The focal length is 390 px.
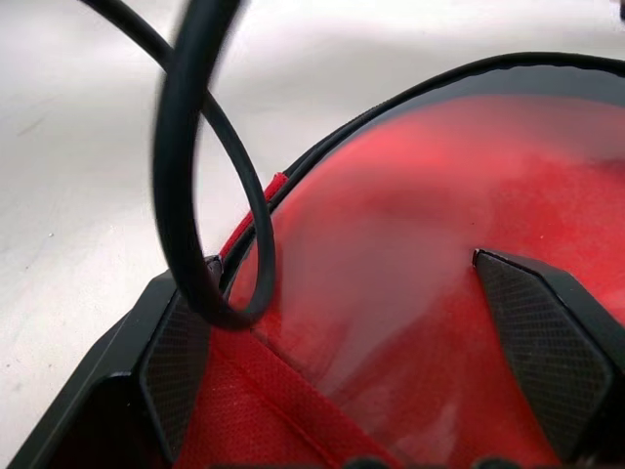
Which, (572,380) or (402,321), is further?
(402,321)

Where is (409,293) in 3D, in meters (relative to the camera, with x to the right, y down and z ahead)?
(0.027, 0.015, 0.101)

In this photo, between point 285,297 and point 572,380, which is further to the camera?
point 285,297

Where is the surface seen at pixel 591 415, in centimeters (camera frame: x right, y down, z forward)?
(4.6, 2.9, 6.1)

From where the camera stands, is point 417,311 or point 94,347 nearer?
point 94,347

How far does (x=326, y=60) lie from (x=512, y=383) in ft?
0.565

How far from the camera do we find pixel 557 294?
70 millimetres

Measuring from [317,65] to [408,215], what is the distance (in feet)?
0.391

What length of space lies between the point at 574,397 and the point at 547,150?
8.3cm

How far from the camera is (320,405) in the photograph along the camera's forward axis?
0.267 feet

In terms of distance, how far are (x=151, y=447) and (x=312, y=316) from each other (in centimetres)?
4.7

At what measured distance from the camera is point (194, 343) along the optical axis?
7.7 centimetres

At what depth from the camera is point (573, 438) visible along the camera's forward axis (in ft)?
0.214

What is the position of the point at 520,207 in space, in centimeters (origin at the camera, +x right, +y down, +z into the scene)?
(6.2, -0.8, 11.2)

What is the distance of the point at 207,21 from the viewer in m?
0.044

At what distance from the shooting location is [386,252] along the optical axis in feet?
0.354

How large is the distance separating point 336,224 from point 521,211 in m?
0.054

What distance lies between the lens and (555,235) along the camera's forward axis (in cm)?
10.5

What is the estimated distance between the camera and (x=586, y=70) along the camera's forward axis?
125 millimetres

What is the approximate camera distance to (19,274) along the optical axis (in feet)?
0.454

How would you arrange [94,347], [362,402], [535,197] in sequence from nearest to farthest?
[94,347]
[362,402]
[535,197]

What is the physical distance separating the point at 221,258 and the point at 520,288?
71 millimetres

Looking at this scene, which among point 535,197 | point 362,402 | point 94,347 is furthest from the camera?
point 535,197
